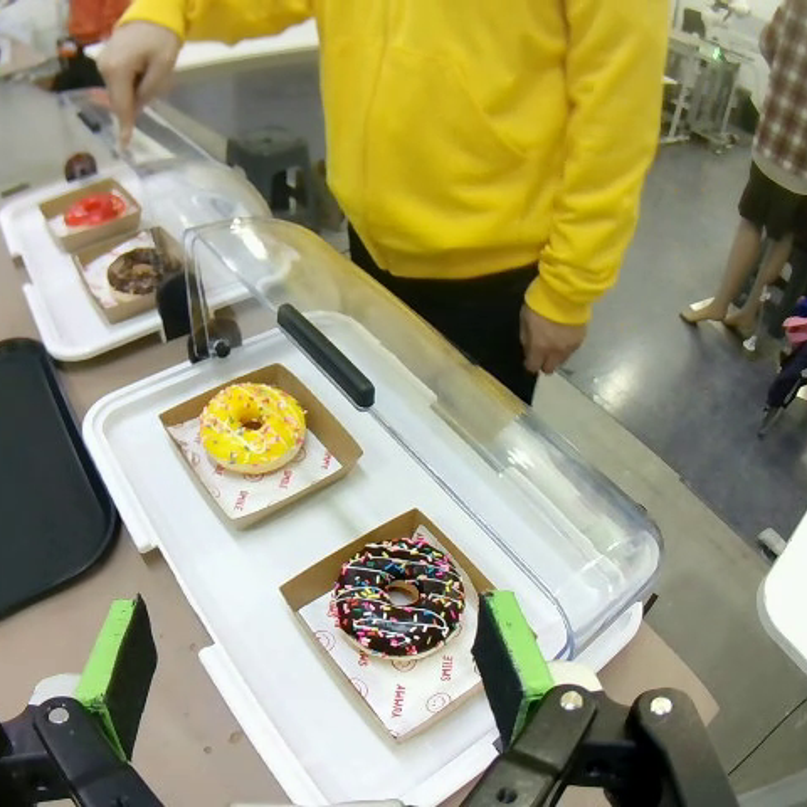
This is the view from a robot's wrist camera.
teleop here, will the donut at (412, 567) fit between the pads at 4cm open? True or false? false
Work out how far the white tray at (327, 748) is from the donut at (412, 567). 14.4cm
